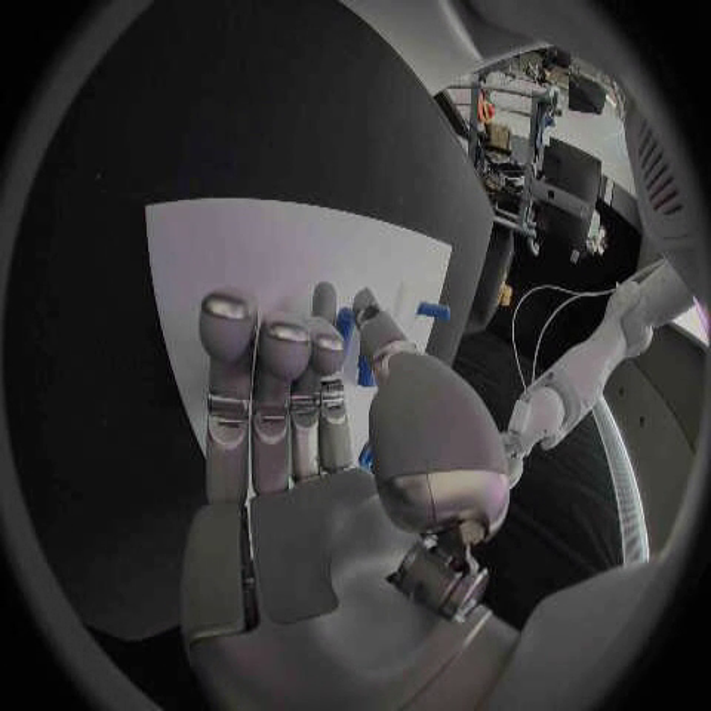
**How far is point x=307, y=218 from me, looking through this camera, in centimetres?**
Roughly 11.7 centimetres

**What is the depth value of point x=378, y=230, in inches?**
Roughly 6.5 inches

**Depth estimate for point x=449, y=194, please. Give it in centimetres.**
Roughly 23.5 centimetres

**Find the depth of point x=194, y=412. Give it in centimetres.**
Roughly 10.7 centimetres

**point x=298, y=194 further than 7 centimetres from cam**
Yep

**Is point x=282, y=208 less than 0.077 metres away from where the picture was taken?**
Nope

